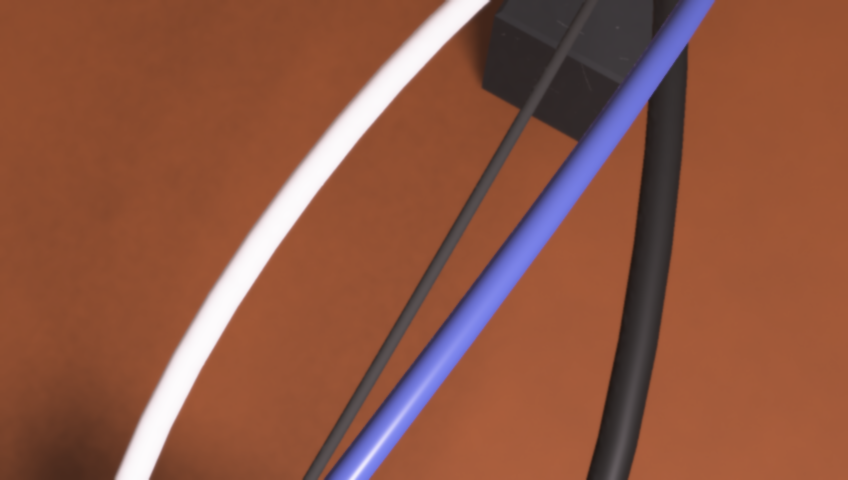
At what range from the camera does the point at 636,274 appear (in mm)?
331

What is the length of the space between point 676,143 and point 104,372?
293mm

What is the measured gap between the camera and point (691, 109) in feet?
1.85

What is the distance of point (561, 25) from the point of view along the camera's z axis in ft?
1.59

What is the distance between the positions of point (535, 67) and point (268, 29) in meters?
0.14

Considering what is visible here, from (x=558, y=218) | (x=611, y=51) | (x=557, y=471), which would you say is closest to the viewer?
(x=558, y=218)

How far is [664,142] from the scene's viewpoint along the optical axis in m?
0.34

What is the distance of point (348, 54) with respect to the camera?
0.57m

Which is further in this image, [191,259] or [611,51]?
[191,259]

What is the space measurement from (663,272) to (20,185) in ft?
1.08

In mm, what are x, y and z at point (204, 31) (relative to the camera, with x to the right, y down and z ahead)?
(-103, -98, 568)

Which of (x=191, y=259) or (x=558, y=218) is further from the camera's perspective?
(x=191, y=259)

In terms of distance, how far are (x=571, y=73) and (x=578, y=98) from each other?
0.02 meters

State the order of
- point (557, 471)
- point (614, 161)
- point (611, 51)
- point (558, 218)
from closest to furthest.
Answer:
point (558, 218)
point (611, 51)
point (557, 471)
point (614, 161)

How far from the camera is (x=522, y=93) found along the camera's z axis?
54.1 cm

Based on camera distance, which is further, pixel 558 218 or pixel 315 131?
pixel 315 131

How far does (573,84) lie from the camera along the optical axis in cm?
50.4

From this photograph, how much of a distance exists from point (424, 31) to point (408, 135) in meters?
0.20

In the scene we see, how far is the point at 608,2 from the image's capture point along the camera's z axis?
0.49 m

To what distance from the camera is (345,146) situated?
345 mm

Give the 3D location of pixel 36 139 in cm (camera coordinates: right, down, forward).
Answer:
(-17.7, -4.6, 55.2)

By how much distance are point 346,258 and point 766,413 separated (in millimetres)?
197

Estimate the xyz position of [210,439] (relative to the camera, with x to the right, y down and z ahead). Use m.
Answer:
(-0.092, 0.086, 0.519)
